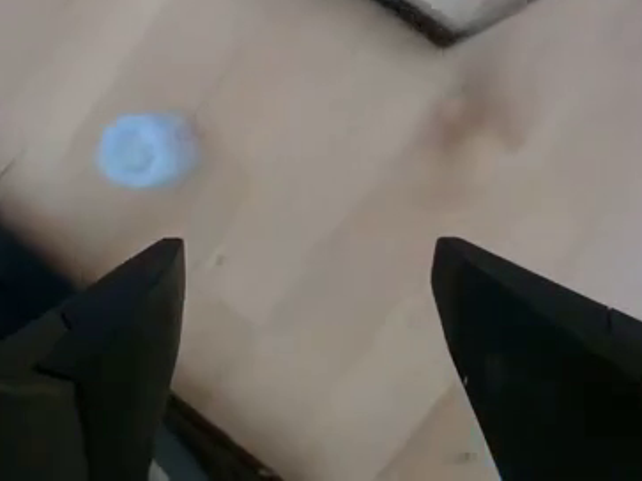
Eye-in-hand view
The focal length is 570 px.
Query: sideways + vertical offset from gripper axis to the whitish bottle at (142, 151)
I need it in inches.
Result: Move the gripper 2.2 inches to the left and 0.8 inches down.
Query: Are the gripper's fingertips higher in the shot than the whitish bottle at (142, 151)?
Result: No.
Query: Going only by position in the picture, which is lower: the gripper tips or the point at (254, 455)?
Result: The point at (254, 455) is lower in the picture.
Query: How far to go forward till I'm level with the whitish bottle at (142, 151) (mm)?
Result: About 135 millimetres along the axis.
